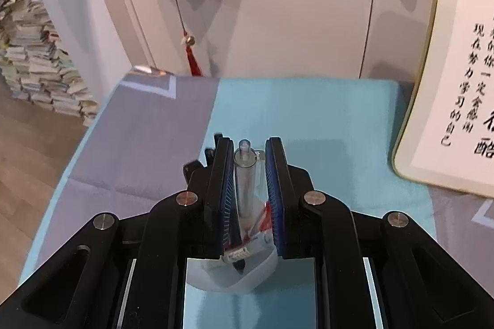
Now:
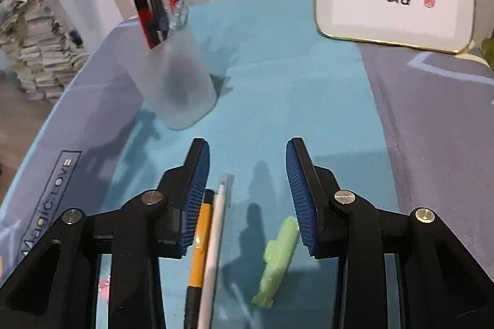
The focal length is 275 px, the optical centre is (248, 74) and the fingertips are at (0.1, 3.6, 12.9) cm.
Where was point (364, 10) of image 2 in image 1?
[448, 157]
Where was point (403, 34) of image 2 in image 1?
[475, 184]
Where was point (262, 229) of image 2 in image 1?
out of view
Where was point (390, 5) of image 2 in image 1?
[475, 157]
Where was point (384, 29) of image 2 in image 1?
[460, 178]
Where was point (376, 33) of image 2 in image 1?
[451, 181]
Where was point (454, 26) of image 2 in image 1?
out of view
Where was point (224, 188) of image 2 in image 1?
out of view
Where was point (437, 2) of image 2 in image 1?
out of view
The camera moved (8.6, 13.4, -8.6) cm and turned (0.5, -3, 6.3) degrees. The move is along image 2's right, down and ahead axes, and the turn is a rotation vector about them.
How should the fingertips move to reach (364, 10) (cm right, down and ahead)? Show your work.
Same point in image 1: (448, 157)
Lens distortion: too large to triangulate
Depth ≈ 28.5 cm
Right of the camera ≈ 13.1 cm
Down from the camera ≈ -7.3 cm
From the fingertips = (right, down, depth) - fingertips = (13.1, -7.3, 28.5) - (0.1, 3.6, 12.9) = (13.0, -10.9, 15.6) cm
Would closing now pinch that exact spot? no
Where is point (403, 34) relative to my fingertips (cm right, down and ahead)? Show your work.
Same point in image 1: (475, 184)
Lens distortion: too large to triangulate
Depth ≈ 27.0 cm
Right of the camera ≈ 17.3 cm
Down from the camera ≈ -4.6 cm
From the fingertips = (right, down, depth) - fingertips = (17.3, -4.6, 27.0) - (0.1, 3.6, 12.9) = (17.2, -8.2, 14.1) cm
Would closing now pinch that exact spot? no
